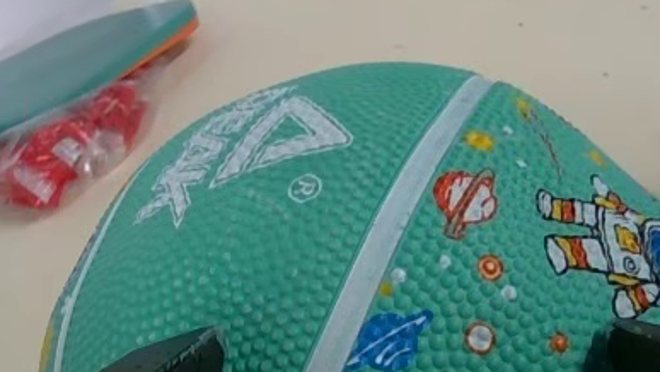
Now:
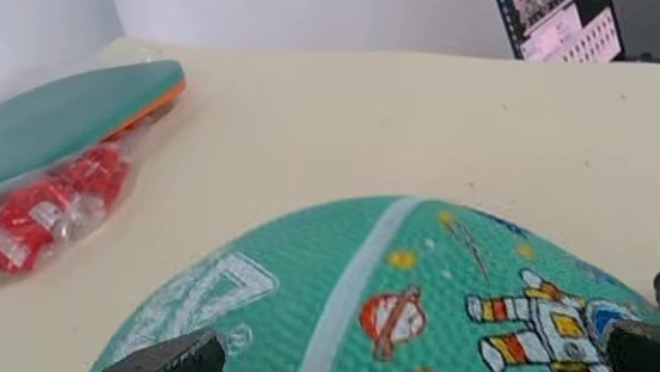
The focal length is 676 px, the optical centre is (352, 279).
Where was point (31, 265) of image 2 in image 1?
[57, 200]
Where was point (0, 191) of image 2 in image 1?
[24, 131]
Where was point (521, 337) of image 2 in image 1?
moved
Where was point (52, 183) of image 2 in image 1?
[72, 120]
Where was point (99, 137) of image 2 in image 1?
[117, 75]
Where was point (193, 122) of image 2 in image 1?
[208, 57]
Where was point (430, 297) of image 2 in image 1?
moved
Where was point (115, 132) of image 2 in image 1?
[132, 70]
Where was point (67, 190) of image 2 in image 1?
[88, 126]
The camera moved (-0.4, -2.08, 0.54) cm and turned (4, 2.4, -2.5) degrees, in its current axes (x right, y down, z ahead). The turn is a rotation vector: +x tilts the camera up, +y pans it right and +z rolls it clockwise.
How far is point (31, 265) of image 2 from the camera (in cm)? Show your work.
Match in image 1: (57, 200)
Lens distortion: small
Corrected for the turn = (57, 200) rotated by (-4, -2.4, 2.5) degrees = (27, 233)
Parallax in y = 233 - 265 = -32 px
Pixels from centre = 233 - 279 = -46 px
Depth = (focal length × move down - pixels from centre × move ahead) / parallax = (676 × (-2.08) - (-46) × 0.54) / (-32) = (-1406.08 - (-24.84)) / (-32) = -1381.24 / (-32) = 43.2 cm
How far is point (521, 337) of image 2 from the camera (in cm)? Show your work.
Match in image 1: it moved, so can't triangulate
Depth ≈ 10.5 cm
